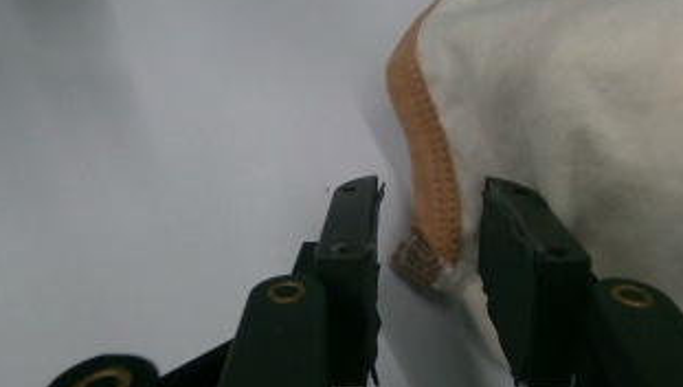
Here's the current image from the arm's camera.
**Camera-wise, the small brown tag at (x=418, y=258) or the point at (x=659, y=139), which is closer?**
the point at (x=659, y=139)

